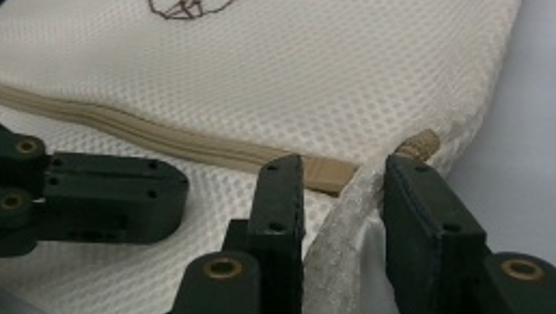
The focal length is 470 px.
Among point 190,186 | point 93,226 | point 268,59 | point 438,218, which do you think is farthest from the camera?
point 268,59

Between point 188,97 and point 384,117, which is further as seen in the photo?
point 188,97

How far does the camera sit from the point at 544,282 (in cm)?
6.1

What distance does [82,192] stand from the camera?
132 millimetres

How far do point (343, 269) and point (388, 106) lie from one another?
0.071 meters

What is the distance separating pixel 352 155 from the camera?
0.422ft

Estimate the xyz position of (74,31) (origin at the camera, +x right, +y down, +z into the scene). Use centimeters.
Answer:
(-10.4, -6.5, 24.7)

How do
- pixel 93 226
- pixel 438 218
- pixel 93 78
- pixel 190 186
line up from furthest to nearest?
pixel 93 78 > pixel 190 186 > pixel 93 226 > pixel 438 218

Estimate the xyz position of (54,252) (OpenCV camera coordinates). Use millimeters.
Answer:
(-77, 33, 165)

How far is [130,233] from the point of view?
0.137 meters

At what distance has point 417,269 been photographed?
0.248ft

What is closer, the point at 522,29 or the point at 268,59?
the point at 522,29

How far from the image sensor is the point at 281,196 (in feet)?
0.273

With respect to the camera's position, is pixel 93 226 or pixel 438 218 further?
pixel 93 226

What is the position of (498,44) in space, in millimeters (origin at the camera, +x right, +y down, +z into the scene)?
(65, -33, 135)

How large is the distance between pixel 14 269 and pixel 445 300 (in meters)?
0.156

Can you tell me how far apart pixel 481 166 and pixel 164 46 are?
145 millimetres

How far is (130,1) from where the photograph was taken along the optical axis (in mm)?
243

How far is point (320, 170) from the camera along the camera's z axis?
0.418ft

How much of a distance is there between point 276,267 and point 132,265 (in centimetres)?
8.7

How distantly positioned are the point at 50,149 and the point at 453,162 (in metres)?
0.157

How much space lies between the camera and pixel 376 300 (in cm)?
9.0

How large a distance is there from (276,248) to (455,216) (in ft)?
0.094
